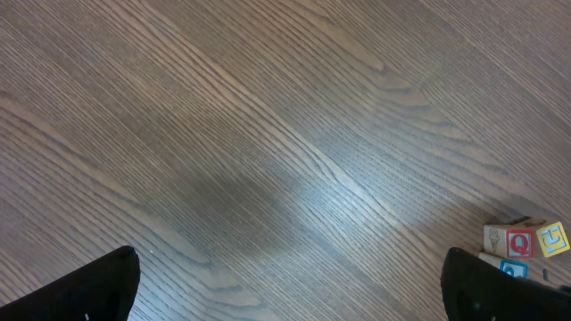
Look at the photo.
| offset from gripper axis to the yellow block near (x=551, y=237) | 27.5 cm to the right, then 13.0 cm down. |
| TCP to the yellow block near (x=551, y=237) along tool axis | 16.2 cm. |
